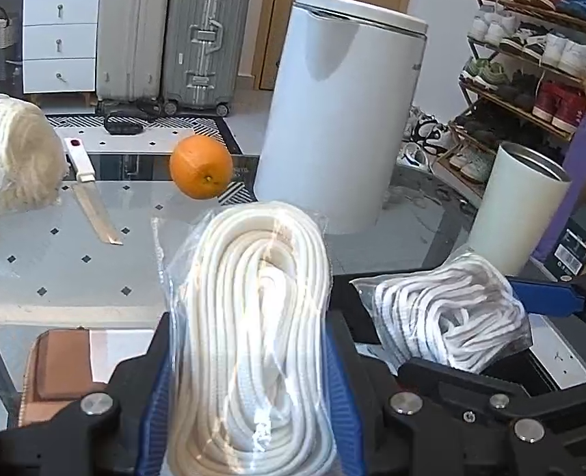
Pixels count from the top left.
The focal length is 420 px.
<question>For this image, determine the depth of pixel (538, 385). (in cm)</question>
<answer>Approximately 19.6 cm.</answer>
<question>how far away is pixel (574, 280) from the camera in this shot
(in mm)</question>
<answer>Maybe 192 mm.</answer>
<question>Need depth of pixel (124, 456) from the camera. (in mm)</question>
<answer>It's 65 mm away.</answer>
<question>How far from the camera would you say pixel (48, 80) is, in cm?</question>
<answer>About 153.6 cm.</answer>
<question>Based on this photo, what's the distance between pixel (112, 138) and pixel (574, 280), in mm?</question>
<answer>Approximately 1611 mm.</answer>
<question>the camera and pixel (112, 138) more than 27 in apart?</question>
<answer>Yes.</answer>
